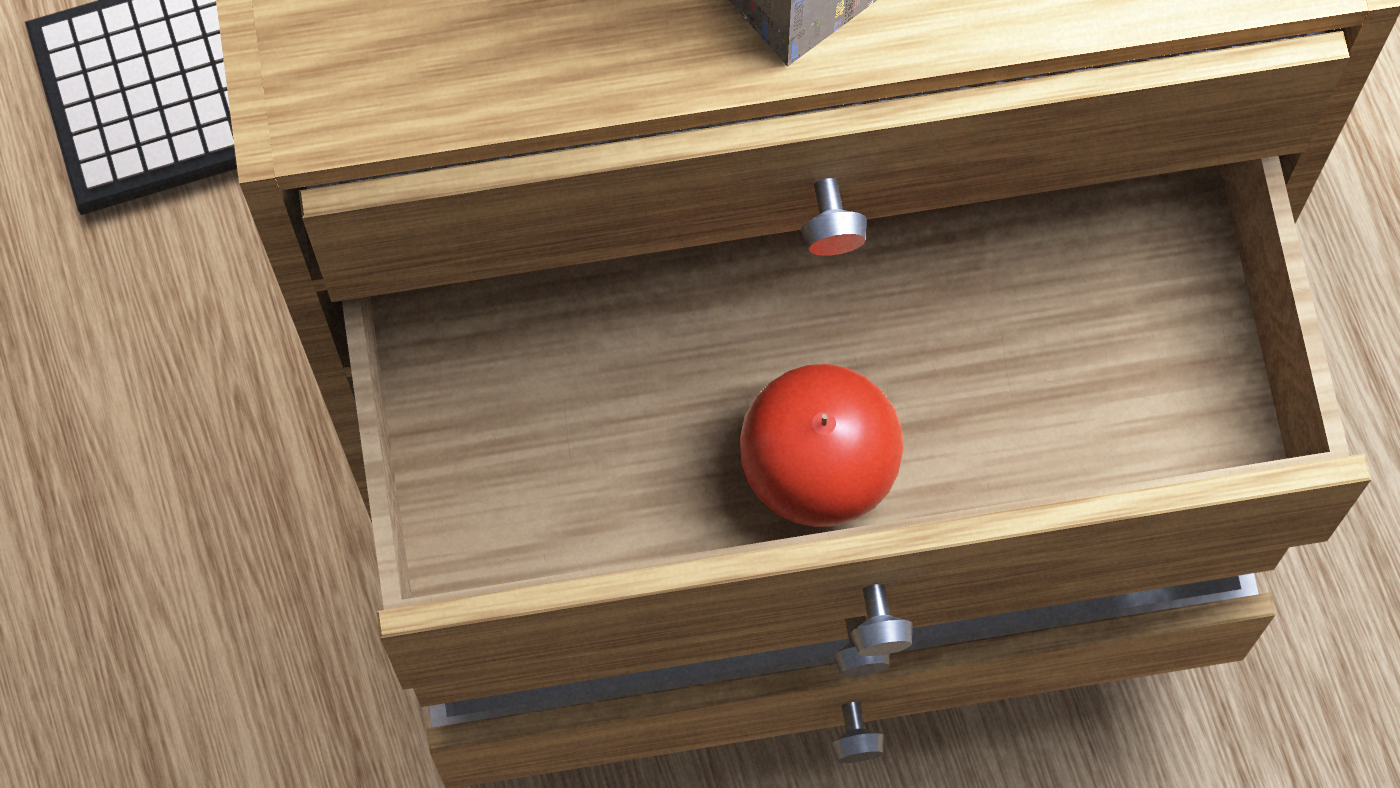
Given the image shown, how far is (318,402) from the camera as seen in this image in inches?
73.00

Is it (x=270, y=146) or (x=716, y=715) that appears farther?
(x=716, y=715)

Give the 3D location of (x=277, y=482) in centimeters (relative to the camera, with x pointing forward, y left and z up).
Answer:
(183.9, 24.9, -5.2)

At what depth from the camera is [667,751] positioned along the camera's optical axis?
5.395ft

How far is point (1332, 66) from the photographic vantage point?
127.5 cm

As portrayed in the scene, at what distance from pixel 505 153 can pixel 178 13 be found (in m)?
0.720

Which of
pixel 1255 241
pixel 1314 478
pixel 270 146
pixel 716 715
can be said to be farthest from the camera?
pixel 716 715

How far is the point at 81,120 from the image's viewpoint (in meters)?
1.892

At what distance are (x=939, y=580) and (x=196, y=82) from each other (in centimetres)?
71.4

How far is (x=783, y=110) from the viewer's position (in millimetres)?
1256

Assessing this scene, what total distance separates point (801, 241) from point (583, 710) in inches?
10.38

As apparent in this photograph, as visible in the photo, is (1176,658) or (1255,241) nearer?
(1255,241)

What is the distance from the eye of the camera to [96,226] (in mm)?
1889

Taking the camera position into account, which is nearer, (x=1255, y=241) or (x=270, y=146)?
(x=270, y=146)

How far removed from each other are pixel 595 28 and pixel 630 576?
0.236 m

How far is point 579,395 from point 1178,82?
0.340m

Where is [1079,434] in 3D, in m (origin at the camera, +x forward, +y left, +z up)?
(1.451, -0.177, -0.019)

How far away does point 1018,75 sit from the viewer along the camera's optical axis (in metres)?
1.262

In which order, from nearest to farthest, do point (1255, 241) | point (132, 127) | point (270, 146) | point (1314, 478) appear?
point (270, 146), point (1314, 478), point (1255, 241), point (132, 127)

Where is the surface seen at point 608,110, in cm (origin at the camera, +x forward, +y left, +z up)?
(124.4, 3.7, 11.3)

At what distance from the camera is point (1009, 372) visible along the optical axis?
1.460 meters

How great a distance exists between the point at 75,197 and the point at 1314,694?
2.596 feet

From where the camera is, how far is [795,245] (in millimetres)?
1480
